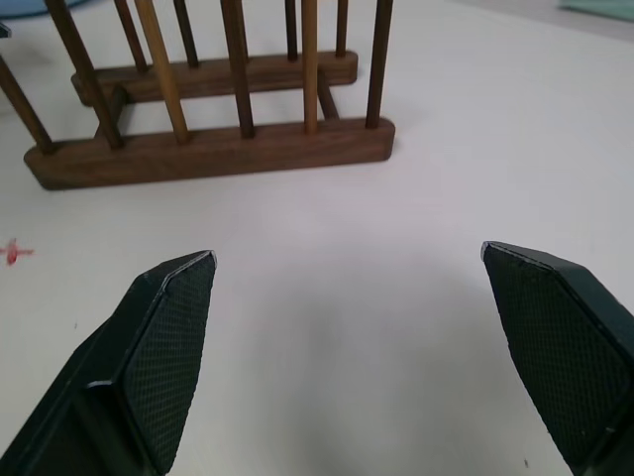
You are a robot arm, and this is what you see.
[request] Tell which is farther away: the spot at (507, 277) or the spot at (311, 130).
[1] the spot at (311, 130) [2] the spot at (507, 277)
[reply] 1
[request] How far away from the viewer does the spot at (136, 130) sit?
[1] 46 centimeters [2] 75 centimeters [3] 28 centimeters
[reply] 3
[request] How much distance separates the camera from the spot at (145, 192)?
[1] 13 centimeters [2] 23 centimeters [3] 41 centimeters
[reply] 2
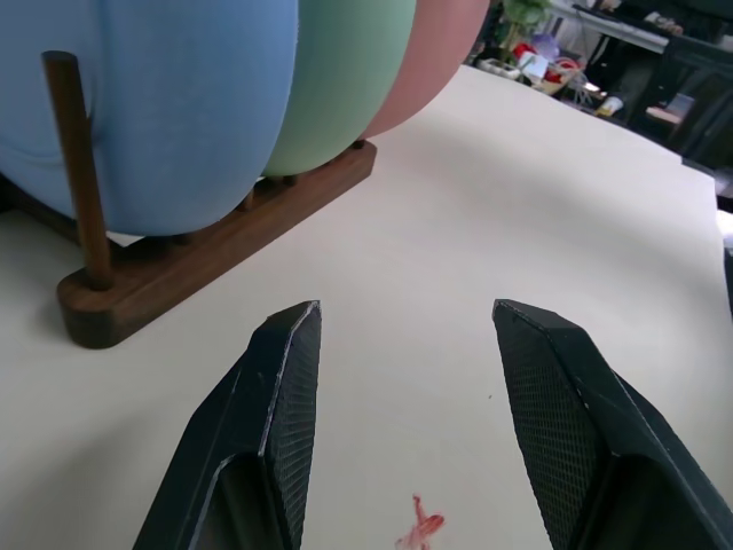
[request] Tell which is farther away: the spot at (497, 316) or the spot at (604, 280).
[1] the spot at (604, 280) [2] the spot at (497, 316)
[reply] 1
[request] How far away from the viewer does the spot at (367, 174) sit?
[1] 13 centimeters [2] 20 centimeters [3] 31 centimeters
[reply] 3
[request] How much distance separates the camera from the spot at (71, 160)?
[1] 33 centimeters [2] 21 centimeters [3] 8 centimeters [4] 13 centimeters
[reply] 4
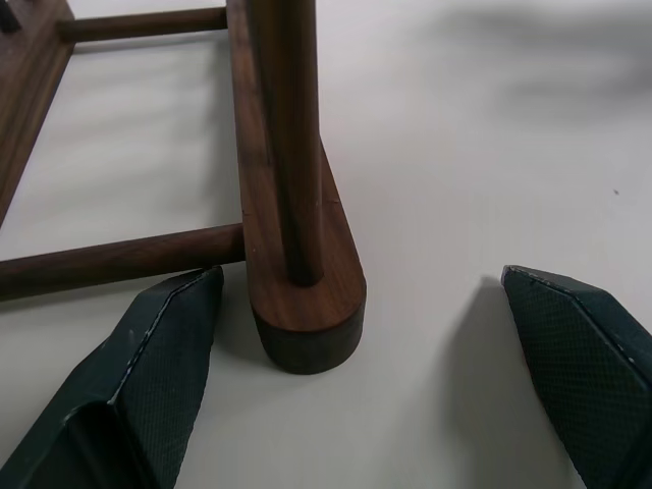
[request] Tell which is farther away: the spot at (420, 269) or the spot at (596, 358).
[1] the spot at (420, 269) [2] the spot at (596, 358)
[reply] 1
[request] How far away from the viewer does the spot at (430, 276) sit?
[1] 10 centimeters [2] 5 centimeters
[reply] 1
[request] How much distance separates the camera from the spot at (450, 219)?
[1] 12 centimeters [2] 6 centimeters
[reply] 1
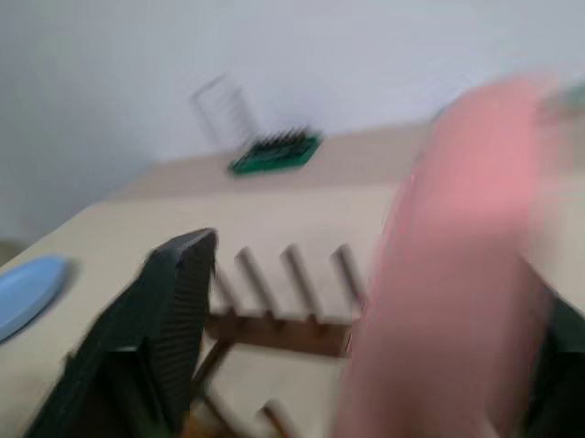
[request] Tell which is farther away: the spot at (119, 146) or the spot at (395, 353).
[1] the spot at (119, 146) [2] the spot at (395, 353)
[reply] 1
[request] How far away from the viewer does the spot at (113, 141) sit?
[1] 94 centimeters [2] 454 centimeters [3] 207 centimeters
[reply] 1
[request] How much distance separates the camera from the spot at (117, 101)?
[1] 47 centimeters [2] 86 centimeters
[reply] 2
